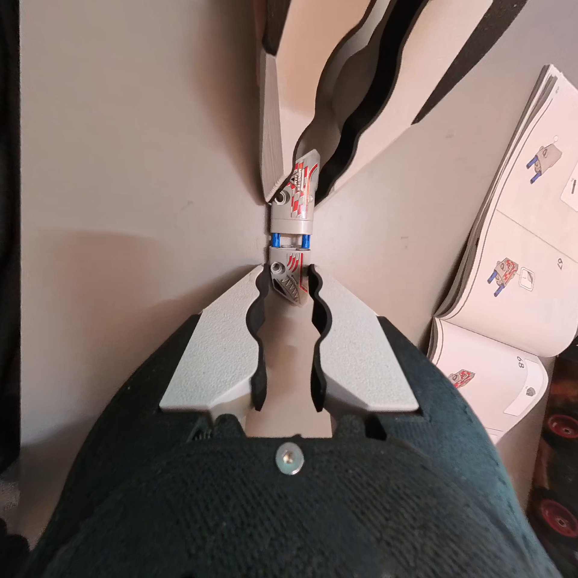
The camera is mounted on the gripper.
Seen from the camera, the point at <497, 133> lies at a depth of 17.6 cm.
Comparing how far the point at <409, 300> and the point at <239, 18> are from the camera, the farther is the point at <409, 300>.
In the real scene, the point at <239, 18> and the point at <409, 300> are separated by 20.1 cm, point to point.
The point at <226, 263> sits 15.0 cm from the camera.
The range from the camera to the point at <182, 241> is 14.3 cm.
Comparing the point at <79, 127> with the point at <461, 369>, the nearer to the camera is the point at <79, 127>.
